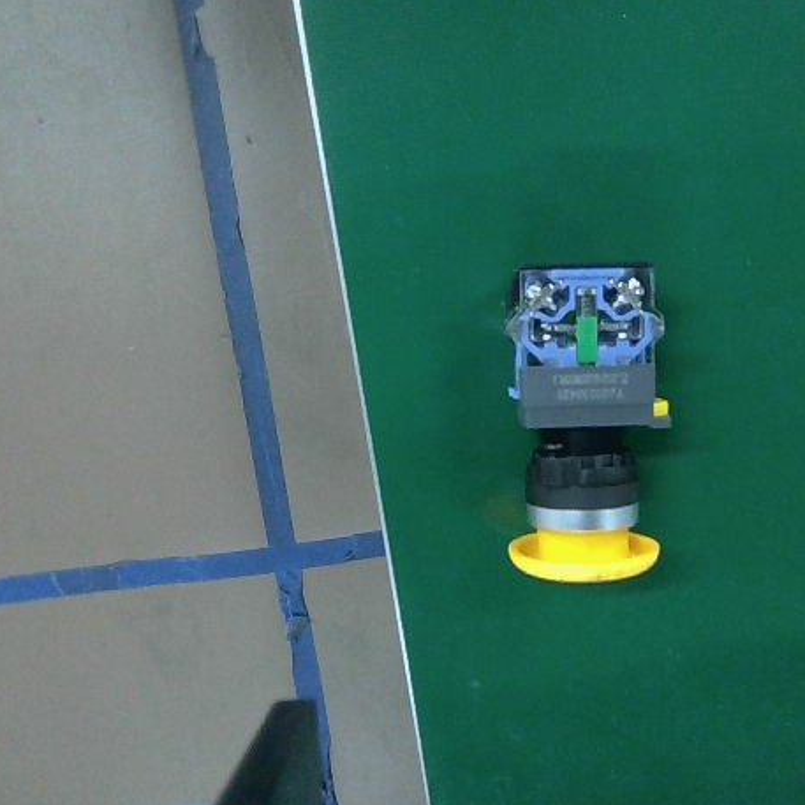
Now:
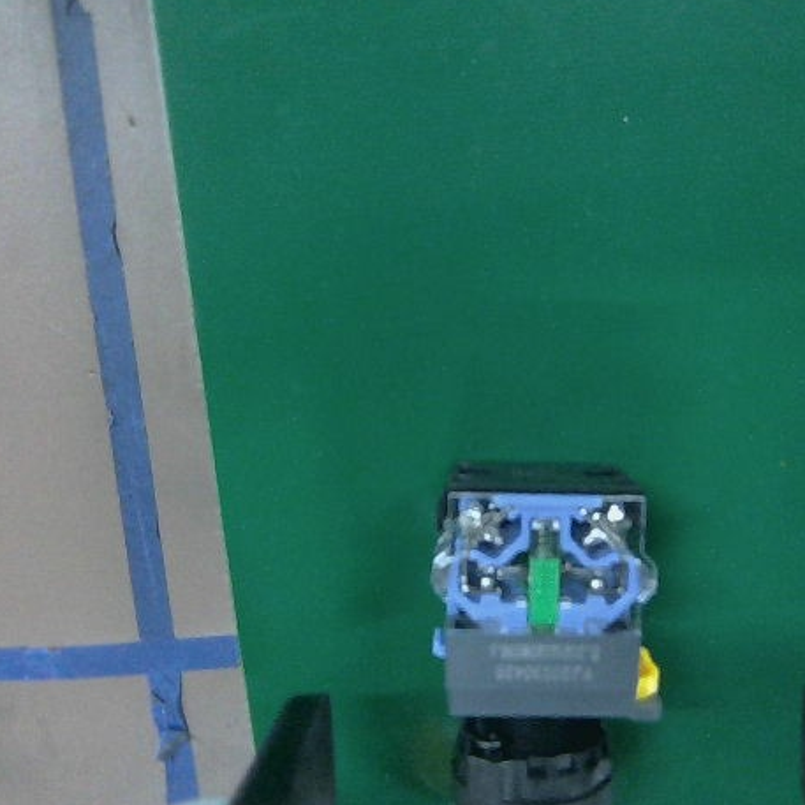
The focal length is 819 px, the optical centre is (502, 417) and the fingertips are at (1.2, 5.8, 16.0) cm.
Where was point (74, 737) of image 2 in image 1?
[217, 626]
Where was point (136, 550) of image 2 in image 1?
[263, 475]
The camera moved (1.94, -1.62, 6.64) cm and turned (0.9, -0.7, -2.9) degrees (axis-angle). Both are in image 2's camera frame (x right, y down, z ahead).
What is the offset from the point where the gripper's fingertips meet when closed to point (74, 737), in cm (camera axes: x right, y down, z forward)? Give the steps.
In image 1: (217, 626)
Lens distortion: small
Without the rotation = (217, 626) rotated by (-0.9, 0.7, 2.9) degrees = (217, 624)
Disparity in x = 217 - 74 = 143 px
Pixels from centre = 217 - 502 = -285 px
Depth = (focal length · move right - pixels from centre · move ahead) / disparity = (819 · 1.94 - (-285) · 6.64) / 143 = (1588.86 - (-1892.4)) / 143 = 3481.26 / 143 = 24.3 cm
Right of the camera = (x - centre x) · depth / focal length = (74 - 502) · 24.3 / 819 = -12.7 cm
Down from the camera = (y - centre y) · depth / focal length = (737 - 417) · 24.3 / 819 = 9.5 cm
From the fingertips = (right, down, depth) - fingertips = (-12.7, 9.5, 24.3) - (1.2, 5.8, 16.0) = (-13.9, 3.7, 8.3) cm
Is that point where the fingertips would close? no
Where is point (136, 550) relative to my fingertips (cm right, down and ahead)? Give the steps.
In image 1: (263, 475)
Lens distortion: small
Without the rotation = (263, 475) rotated by (-0.9, 0.7, 2.9) degrees = (271, 476)
Disparity in x = 271 - 136 = 135 px
Pixels from centre = 271 - 502 = -231 px
Depth = (focal length · move right - pixels from centre · move ahead) / disparity = (819 · 1.94 - (-231) · 6.64) / 135 = (1588.86 - (-1533.84)) / 135 = 3122.7 / 135 = 23.1 cm
Right of the camera = (x - centre x) · depth / focal length = (136 - 502) · 23.1 / 819 = -10.3 cm
Down from the camera = (y - centre y) · depth / focal length = (550 - 417) · 23.1 / 819 = 3.8 cm
From the fingertips = (right, down, depth) - fingertips = (-10.3, 3.8, 23.1) - (1.2, 5.8, 16.0) = (-11.5, -2.0, 7.1) cm
Is that point where the fingertips would close? no
